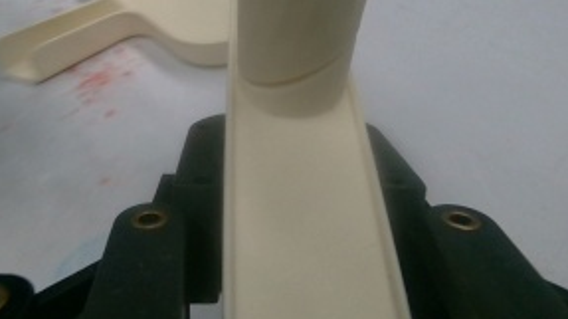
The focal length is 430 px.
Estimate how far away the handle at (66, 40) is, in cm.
25.6
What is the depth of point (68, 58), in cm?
25.7
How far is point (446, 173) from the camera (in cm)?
19.1
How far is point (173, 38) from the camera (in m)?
0.24
